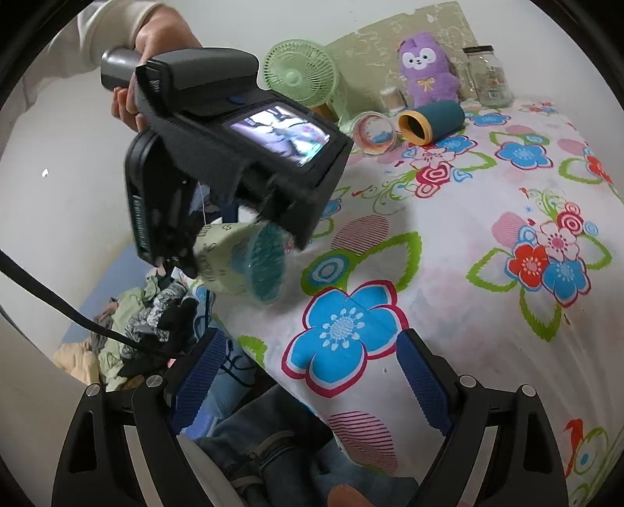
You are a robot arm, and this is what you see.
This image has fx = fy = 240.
[request] I'd like the distance from the camera to pixel column 479, row 119.
(a) 0.47 m
(b) 0.29 m
[reply] b
[request] Tell me the distance between the camera and pixel column 125, row 327.
(a) 4.18 m
(b) 0.41 m
(c) 0.89 m
(d) 1.93 m
[reply] c
[request] When you look at this picture and think about how far things are from the camera, which would you say is nearer, pixel column 194, row 387 or pixel column 127, row 289?
(a) pixel column 127, row 289
(b) pixel column 194, row 387
[reply] b
